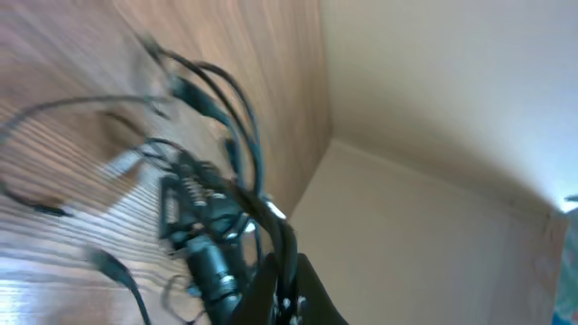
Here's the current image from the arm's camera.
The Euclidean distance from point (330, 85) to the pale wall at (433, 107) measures 0.287 meters.
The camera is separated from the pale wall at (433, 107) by 0.744 meters.
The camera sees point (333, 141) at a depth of 1.127 meters.
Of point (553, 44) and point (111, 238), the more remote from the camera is point (553, 44).
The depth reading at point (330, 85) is 0.862 meters.
